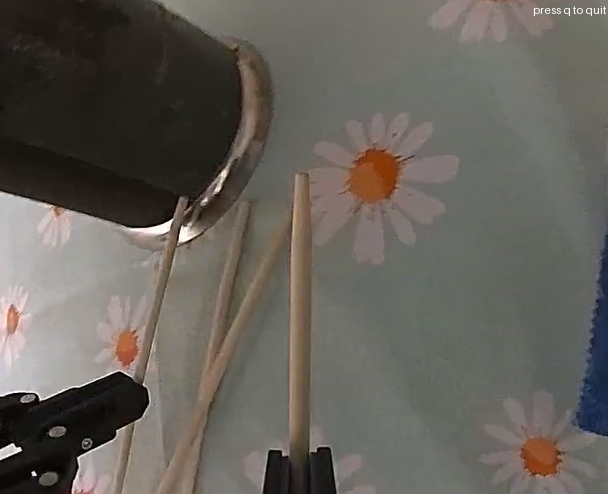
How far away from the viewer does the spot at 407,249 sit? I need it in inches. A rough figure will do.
7
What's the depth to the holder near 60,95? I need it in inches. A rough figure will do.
7
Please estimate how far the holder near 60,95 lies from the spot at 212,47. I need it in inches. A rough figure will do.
3
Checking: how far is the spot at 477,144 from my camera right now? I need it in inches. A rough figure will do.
7
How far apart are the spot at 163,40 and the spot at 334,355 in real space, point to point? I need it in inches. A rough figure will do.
6
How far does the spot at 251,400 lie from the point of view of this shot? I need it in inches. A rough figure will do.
8
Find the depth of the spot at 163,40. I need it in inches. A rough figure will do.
8
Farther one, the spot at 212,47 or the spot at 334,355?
spot at 212,47
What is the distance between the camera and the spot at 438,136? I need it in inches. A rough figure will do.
7
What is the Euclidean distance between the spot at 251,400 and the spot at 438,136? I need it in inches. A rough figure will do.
5
